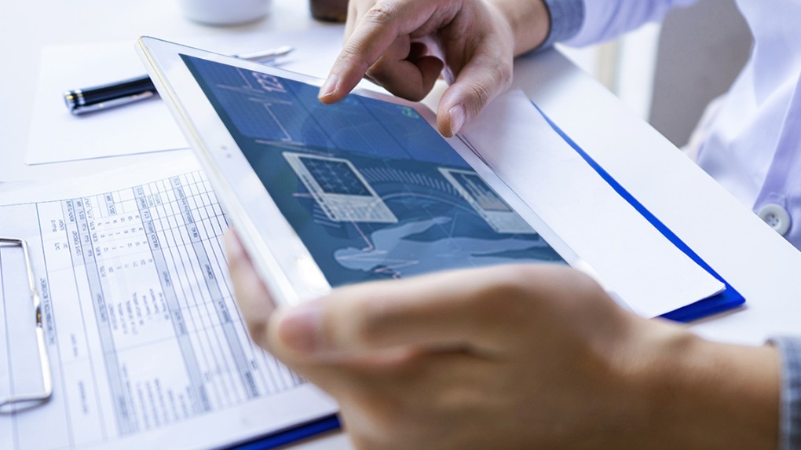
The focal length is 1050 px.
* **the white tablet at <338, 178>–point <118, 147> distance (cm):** 18.0
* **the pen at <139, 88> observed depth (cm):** 65.5
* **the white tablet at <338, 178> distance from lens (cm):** 48.5
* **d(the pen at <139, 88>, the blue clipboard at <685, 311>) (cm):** 36.8
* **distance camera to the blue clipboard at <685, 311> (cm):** 47.3
